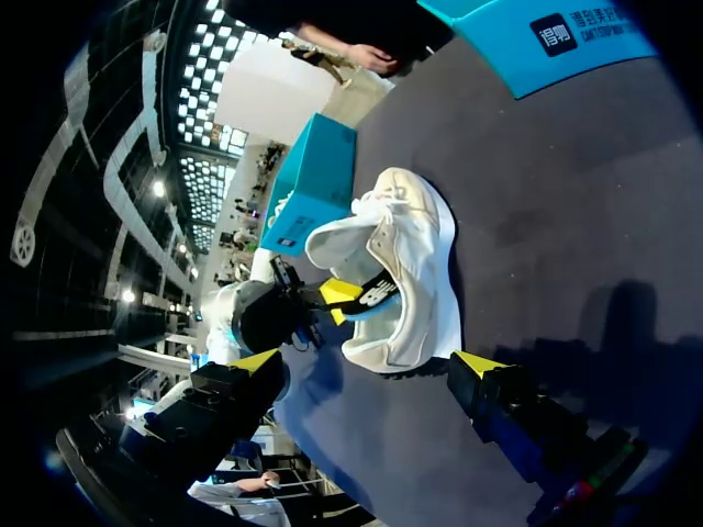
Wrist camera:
Camera-to-point (237, 318) range (inches)? A rough figure will do. -> 10
What's the length of the vector from point (490, 199) to point (203, 212) (inches)? A rough figure will do. -> 371
Tell me the distance between point (237, 318) and point (519, 257). Report lengths in inches. A rough figure will do. -> 13
How far would I have to move to get from point (180, 187) to point (519, 279) in a straight line (inches)? A rough figure will do. -> 377
